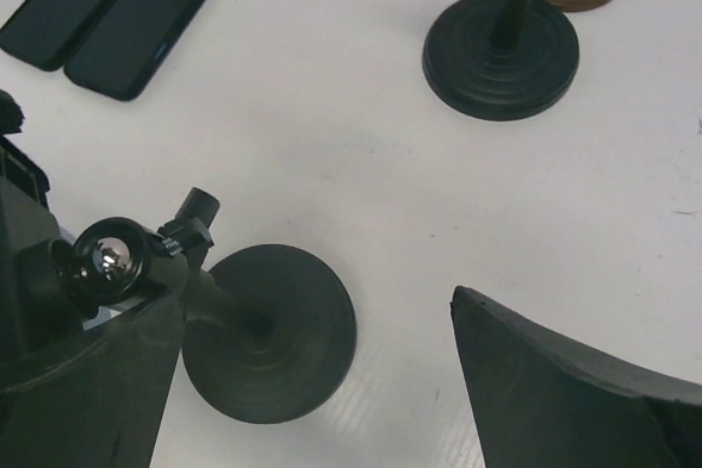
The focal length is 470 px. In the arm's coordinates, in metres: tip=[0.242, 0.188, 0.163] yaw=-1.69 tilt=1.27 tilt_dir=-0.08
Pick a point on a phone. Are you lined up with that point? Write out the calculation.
Phone: at (125, 47)
Spot straight below the gripper: (350, 361)
Offset right in the picture: about -0.182 m
Offset up in the picture: about 0.261 m
Picture right, in the arm's axes = (cos(yaw), sin(yaw)) = (cos(-1.69), sin(-1.69)) = (-0.119, -0.993)
Picture up, in the arm's axes = (-sin(yaw), cos(yaw)) = (0.993, -0.119)
Move = offset right * picture right + offset up * picture up = -0.182 * (-0.119, -0.993) + 0.261 * (0.993, -0.119) = (0.281, 0.150) m
Goal = tip + move = (0.242, 0.188) + (0.281, 0.150) = (0.523, 0.338) m
Length of the move = sqrt(0.281^2 + 0.150^2) = 0.319 m
Lined up (within 0.02 m)? 0.319 >= 0.02, so no
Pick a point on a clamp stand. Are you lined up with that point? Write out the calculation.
Clamp stand: at (502, 52)
Spot straight below the gripper: (350, 361)
Offset right in the picture: about 0.117 m
Offset up in the picture: about 0.212 m
Picture right, in the arm's axes = (cos(yaw), sin(yaw)) = (cos(-1.69), sin(-1.69)) = (-0.119, -0.993)
Picture up, in the arm's axes = (-sin(yaw), cos(yaw)) = (0.993, -0.119)
Move = offset right * picture right + offset up * picture up = 0.117 * (-0.119, -0.993) + 0.212 * (0.993, -0.119) = (0.197, -0.141) m
Goal = tip + move = (0.242, 0.188) + (0.197, -0.141) = (0.439, 0.047) m
Length of the move = sqrt(0.197^2 + (-0.141)^2) = 0.242 m
Lined up (within 0.02 m)? 0.242 >= 0.02, so no
